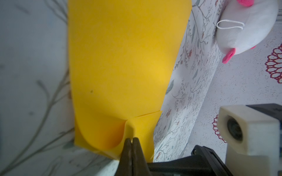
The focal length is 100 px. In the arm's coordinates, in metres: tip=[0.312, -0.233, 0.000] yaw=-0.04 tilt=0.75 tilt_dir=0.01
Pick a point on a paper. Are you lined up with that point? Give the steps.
Paper: at (122, 60)
Going straight down, the gripper lands at: (128, 140)
Offset right in the image ≈ -0.005 m
Offset up in the image ≈ 0.074 m
Image right, in the arm's axes = (cos(yaw), sin(yaw)) = (cos(-0.04), sin(-0.04)) = (0.999, -0.040)
Image up, in the arm's axes = (-sin(yaw), cos(yaw)) = (0.040, 0.999)
Move = offset right × image right + offset up × image up = -0.005 × (0.999, -0.040) + 0.074 × (0.040, 0.999) = (-0.002, 0.074) m
Goal = tip + move = (0.312, -0.233) + (-0.002, 0.074) = (0.310, -0.159) m
Distance to move = √((-0.002)² + 0.074²) = 0.074 m
Lined up (within 0.02 m)? 0.074 ≥ 0.02, so no
